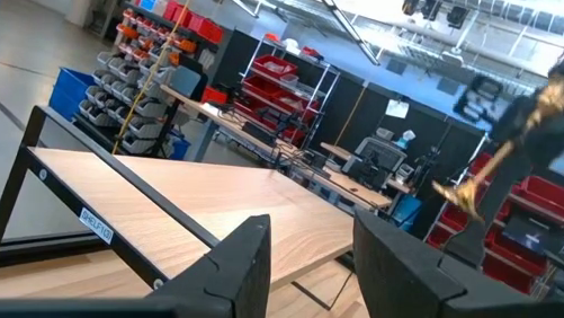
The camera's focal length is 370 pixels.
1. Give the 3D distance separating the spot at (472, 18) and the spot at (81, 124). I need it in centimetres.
Best guess: 405.8cm.
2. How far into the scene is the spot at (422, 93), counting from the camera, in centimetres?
That's 453.3cm.
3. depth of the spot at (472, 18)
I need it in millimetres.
It's about 3889mm away.
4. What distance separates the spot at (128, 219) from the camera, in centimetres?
Approximately 23.6cm.
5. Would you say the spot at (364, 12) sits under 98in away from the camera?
no
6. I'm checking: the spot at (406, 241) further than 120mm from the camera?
no
